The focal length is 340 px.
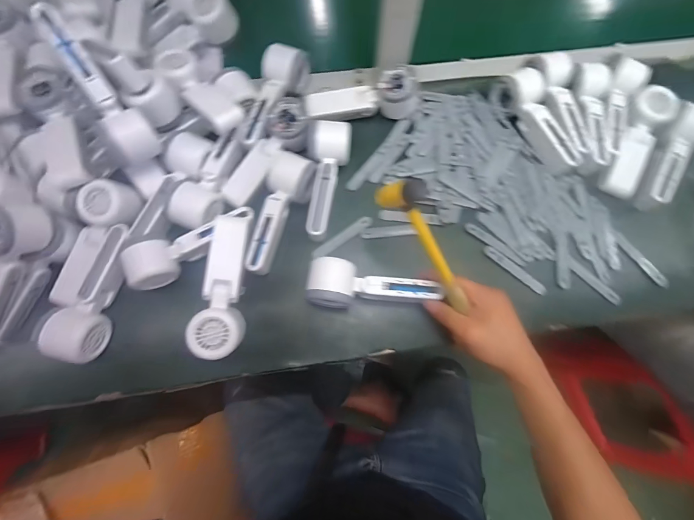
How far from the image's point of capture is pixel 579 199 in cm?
49.3

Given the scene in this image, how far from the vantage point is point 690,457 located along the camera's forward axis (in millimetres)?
732

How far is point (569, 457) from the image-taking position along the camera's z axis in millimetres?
354

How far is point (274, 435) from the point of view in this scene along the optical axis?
21.46 inches

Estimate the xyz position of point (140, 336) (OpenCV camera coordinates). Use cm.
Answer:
(-32.5, 12.0, 53.8)

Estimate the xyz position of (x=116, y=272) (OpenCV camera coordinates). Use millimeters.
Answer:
(-281, 15, 417)

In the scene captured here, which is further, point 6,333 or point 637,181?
point 637,181

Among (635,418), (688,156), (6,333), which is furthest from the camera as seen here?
(635,418)

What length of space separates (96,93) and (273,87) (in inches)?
8.22

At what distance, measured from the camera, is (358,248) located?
1.535ft

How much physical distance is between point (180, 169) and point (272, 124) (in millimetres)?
138

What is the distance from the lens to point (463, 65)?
546 mm

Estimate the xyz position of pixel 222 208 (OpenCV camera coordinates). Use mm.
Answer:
(-167, -70, 459)

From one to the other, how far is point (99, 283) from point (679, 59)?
0.957 metres

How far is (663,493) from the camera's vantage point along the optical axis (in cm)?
100.8

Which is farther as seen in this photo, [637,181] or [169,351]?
[169,351]

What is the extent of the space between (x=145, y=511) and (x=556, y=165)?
2.899 feet

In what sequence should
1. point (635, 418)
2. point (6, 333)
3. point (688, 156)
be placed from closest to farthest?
point (6, 333) → point (688, 156) → point (635, 418)

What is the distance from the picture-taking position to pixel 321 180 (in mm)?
445

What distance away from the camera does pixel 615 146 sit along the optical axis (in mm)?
485

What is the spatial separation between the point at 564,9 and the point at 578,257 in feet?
4.037

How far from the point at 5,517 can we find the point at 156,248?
1.803ft
